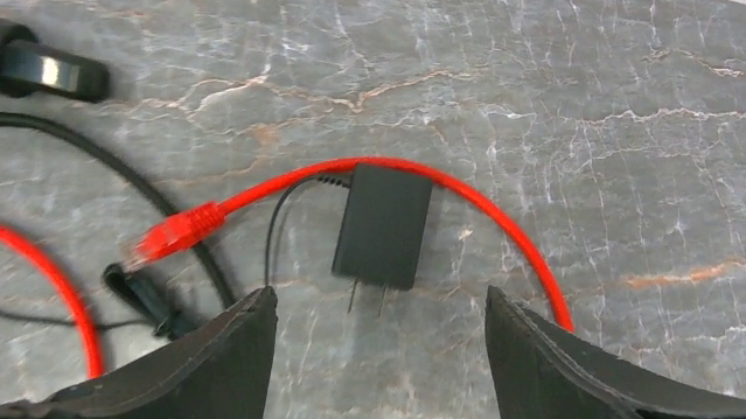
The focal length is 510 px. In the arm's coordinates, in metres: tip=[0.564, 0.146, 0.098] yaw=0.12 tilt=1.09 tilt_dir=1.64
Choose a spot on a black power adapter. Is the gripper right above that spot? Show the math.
Black power adapter: pixel (383, 224)
Going straight down, the gripper lands at: (364, 314)
Error right in the image ≈ 0.006 m
Error up in the image ≈ 0.036 m
Image right, in the arm's axes = (cos(yaw), sin(yaw)) = (cos(0.12), sin(0.12)) = (0.993, 0.120)
Image up, in the arm's axes = (-sin(yaw), cos(yaw)) = (-0.120, 0.993)
Move = error right × image right + error up × image up = 0.006 × (0.993, 0.120) + 0.036 × (-0.120, 0.993) = (0.002, 0.036) m
Target = tip + move = (0.564, 0.146) + (0.002, 0.036) = (0.566, 0.182) m
Distance to move = √(0.002² + 0.036²) = 0.036 m
Lined up (within 0.02 m)? 0.036 ≥ 0.02, so no
